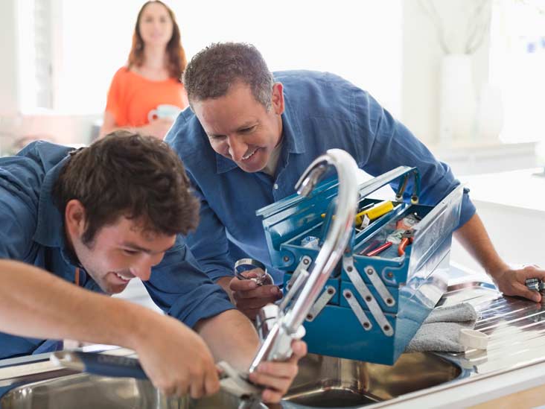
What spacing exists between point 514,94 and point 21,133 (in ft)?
11.1

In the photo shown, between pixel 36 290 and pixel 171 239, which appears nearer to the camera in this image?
pixel 36 290

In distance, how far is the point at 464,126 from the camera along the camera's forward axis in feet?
15.0

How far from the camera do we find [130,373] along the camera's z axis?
91 cm

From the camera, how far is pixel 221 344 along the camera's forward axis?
1.21 meters

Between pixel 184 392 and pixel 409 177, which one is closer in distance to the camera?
pixel 184 392

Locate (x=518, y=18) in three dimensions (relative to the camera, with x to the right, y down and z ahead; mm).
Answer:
(1732, -1305, 4951)

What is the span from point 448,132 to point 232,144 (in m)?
3.36

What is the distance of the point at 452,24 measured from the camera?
181 inches

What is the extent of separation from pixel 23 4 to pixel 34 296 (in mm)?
3238

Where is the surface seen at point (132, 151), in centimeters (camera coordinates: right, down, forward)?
(-21, -8, 107)

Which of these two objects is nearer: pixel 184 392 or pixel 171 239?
pixel 184 392

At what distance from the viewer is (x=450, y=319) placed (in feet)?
4.57

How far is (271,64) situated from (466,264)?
211 centimetres

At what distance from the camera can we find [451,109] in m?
4.50

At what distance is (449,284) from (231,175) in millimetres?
581

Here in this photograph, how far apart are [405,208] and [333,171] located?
186 mm

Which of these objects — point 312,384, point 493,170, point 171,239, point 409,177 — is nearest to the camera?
point 171,239

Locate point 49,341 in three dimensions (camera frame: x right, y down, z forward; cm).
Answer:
(-42, 26, 133)

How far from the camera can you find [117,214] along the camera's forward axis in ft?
3.38

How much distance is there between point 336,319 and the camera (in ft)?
3.80

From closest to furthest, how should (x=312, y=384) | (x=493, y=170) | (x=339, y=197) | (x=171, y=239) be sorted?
(x=339, y=197) → (x=171, y=239) → (x=312, y=384) → (x=493, y=170)

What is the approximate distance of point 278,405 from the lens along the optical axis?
108 centimetres
